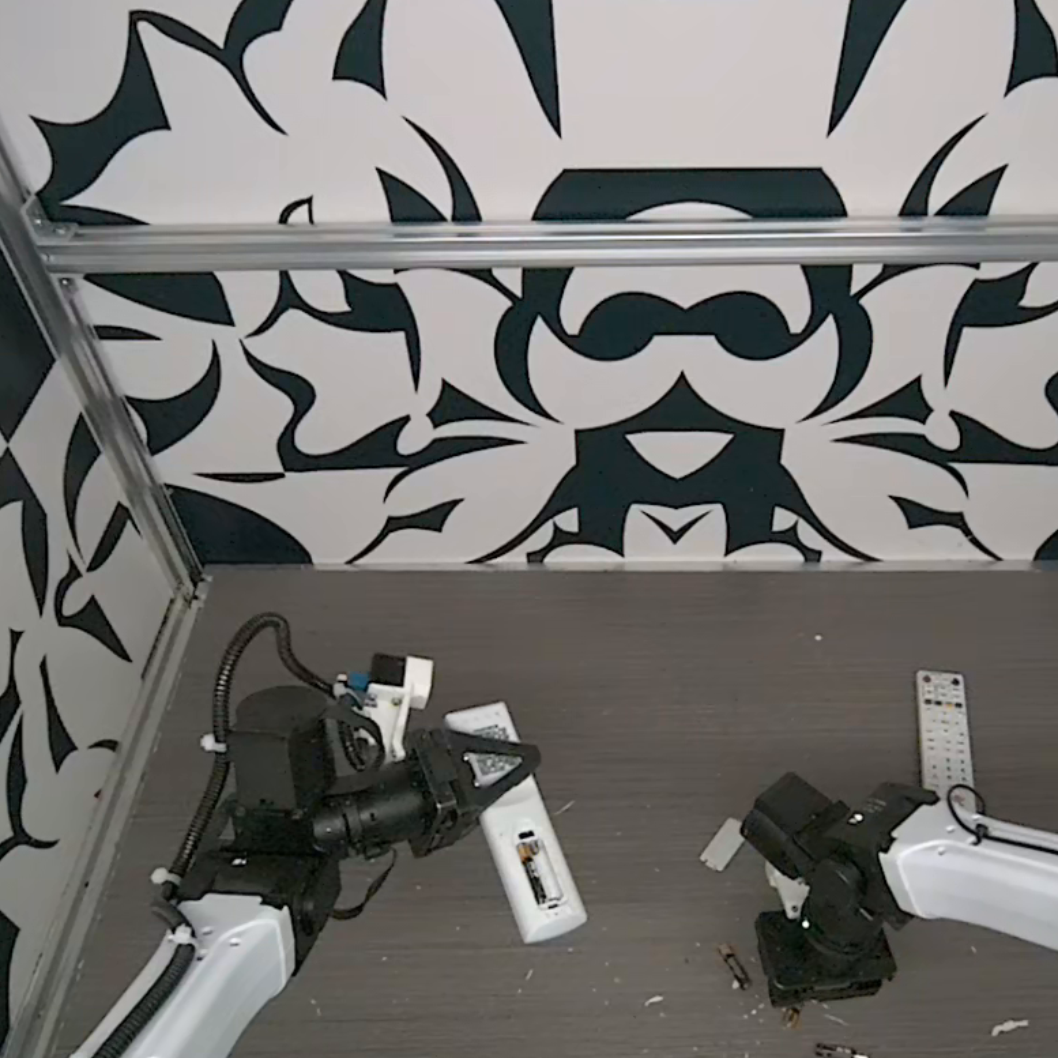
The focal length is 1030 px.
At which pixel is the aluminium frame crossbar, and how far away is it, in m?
(56, 244), 0.939 m
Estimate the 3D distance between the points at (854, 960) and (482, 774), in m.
0.313
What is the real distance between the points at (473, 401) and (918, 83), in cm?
51.8
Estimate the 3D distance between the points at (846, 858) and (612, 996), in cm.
32.0
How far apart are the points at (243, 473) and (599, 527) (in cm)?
41.3
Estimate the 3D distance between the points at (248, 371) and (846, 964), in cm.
83.0
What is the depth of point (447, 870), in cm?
75.0
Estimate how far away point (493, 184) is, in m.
0.927
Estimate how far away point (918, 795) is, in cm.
67.8
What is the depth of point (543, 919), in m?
0.726
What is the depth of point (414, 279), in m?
0.999
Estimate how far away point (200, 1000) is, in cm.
51.9
